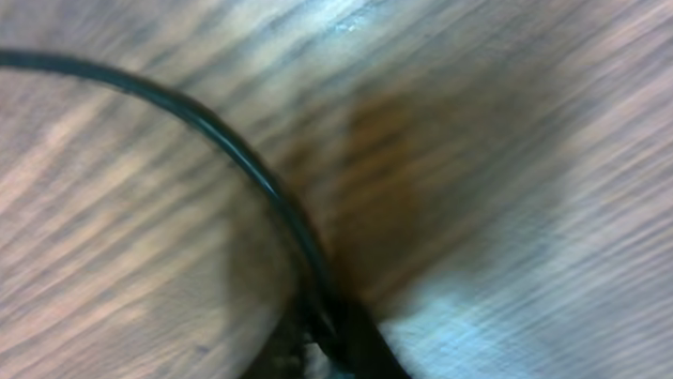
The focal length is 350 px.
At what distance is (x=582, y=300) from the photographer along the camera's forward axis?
0.288 ft

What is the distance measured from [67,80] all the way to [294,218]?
2.67 inches

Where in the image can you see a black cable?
(243, 157)

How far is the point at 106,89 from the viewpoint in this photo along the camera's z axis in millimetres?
87

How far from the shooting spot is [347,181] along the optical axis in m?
0.086

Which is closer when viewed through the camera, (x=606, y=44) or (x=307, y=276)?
(x=606, y=44)

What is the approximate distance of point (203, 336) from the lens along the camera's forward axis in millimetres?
104

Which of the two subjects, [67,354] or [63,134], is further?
[67,354]

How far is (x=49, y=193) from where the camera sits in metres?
0.096

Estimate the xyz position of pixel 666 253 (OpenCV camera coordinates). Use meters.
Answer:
(0.079, 0.015, 0.083)

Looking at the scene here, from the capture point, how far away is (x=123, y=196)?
0.094m

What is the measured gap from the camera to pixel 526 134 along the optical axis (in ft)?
0.259

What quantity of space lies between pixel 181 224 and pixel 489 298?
85 mm

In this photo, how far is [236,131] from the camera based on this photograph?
8.6 centimetres

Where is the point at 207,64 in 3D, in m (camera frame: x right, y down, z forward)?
(-0.031, -0.030, 0.082)

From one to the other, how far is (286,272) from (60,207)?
0.067 m

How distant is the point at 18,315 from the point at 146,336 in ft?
0.140
